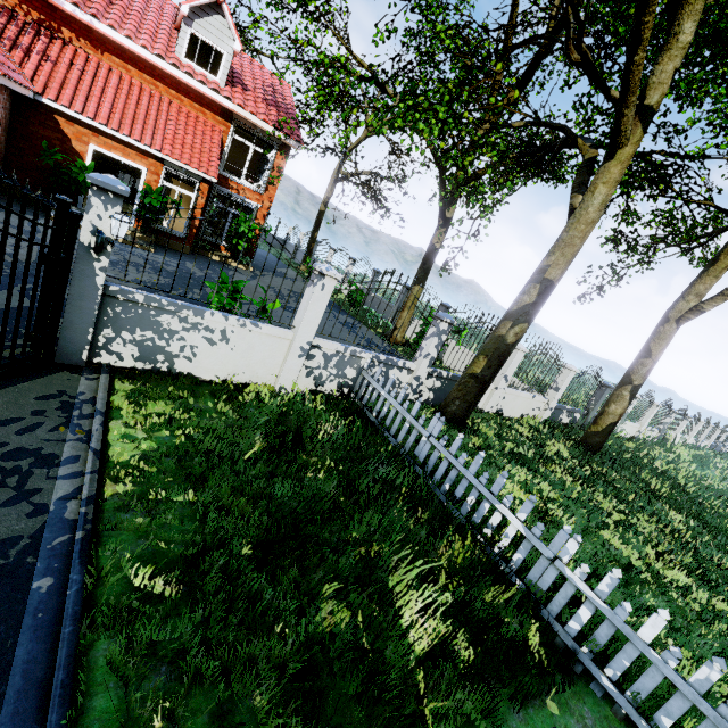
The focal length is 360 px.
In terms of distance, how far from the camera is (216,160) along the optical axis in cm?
1487

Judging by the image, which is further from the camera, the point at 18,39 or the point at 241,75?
the point at 241,75

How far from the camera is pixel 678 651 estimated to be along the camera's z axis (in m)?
3.34

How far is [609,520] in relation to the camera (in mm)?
7219

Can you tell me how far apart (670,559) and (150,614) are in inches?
335

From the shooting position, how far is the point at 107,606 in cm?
273

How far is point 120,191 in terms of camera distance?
180 inches

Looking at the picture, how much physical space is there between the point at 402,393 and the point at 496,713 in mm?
4446

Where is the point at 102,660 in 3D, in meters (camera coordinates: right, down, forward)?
(-1.74, 1.98, 2.43)

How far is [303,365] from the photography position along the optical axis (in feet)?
23.7

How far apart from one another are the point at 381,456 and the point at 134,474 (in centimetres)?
340

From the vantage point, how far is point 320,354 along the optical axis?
24.0ft

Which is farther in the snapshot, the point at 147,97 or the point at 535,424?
the point at 147,97

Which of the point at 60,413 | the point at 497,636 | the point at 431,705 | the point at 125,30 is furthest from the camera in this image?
the point at 125,30

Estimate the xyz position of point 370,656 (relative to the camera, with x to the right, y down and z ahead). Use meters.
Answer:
(0.05, 2.40, 2.98)

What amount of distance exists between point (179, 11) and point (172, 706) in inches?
817

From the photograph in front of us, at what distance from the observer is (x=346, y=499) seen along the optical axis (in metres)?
4.97

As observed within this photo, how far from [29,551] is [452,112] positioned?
1078 centimetres

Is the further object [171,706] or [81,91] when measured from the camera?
[81,91]

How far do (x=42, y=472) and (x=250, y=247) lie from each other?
15635mm

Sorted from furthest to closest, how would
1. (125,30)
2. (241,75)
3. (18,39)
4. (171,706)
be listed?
(241,75) > (125,30) > (18,39) > (171,706)

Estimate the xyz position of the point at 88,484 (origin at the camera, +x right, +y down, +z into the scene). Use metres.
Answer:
(-2.67, 1.16, 3.52)

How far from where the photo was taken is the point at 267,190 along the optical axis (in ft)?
58.5
